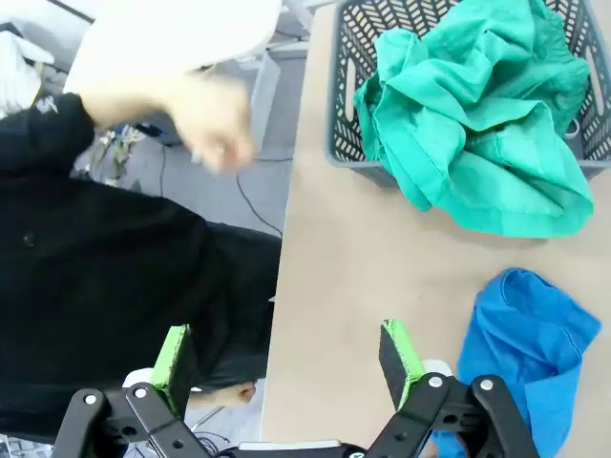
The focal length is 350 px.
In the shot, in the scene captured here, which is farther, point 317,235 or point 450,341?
point 317,235

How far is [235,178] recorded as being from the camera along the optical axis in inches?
69.20

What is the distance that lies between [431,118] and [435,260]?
0.682ft

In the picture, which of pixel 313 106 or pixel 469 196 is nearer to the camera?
pixel 469 196

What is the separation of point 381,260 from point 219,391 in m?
0.475

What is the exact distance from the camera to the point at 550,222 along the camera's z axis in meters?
0.231

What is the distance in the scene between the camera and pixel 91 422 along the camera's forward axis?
7.0 centimetres

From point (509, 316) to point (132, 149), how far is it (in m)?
2.597

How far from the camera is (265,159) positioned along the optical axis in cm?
167.9

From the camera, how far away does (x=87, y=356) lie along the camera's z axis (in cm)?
39.0

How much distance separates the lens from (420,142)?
0.797ft

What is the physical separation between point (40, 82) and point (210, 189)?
69.20 inches

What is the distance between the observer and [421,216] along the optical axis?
1.352 feet

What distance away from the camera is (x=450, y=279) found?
38.6 cm

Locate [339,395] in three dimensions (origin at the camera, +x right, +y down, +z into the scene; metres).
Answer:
(0.048, 0.223, 0.434)

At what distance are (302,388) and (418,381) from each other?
1.354 feet

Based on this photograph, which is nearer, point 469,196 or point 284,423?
point 469,196

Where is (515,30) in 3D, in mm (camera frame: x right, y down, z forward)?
(194, -185, 237)

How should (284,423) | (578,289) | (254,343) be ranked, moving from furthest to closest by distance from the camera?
(254,343) → (284,423) → (578,289)

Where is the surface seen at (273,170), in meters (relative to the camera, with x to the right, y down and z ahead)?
(-0.147, -0.293, 1.649)

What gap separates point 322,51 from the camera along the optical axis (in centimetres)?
51.6

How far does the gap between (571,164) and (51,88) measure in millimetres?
3117

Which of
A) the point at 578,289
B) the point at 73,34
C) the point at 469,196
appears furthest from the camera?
the point at 73,34
